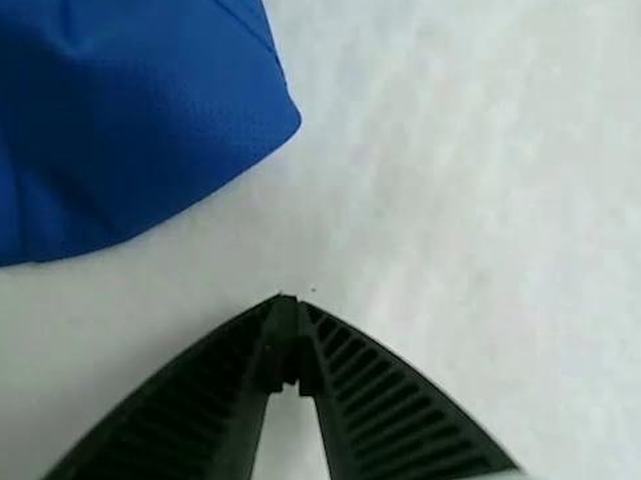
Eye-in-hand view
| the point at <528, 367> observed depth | 131 millimetres. |
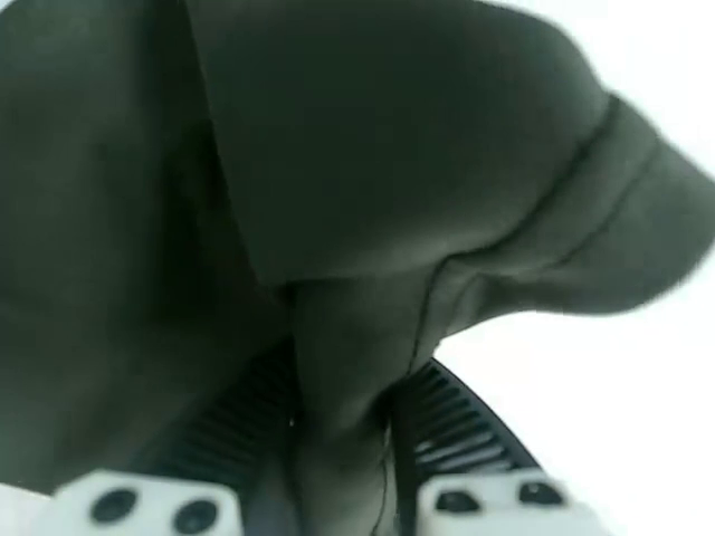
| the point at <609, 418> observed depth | 254 millimetres. |
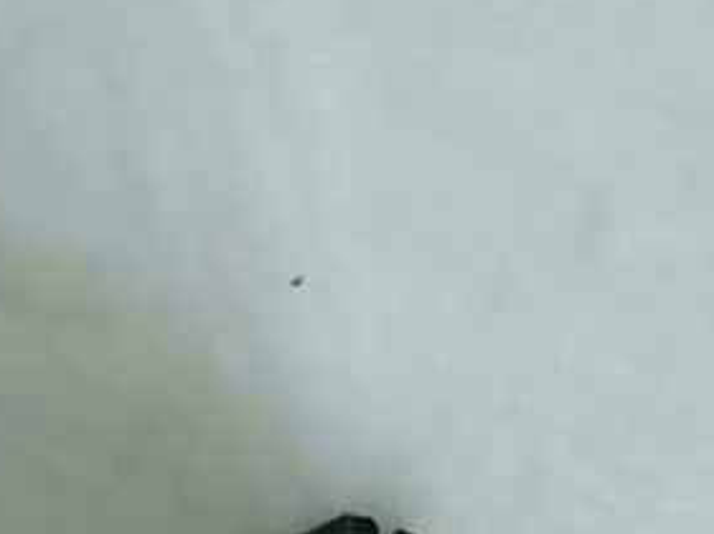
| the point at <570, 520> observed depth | 120 millimetres. |
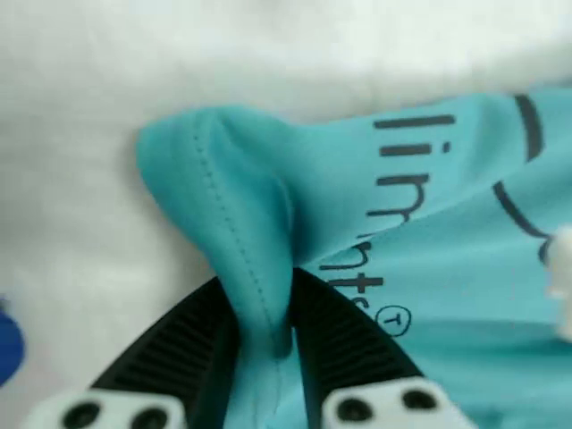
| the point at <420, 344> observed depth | 129 millimetres. |
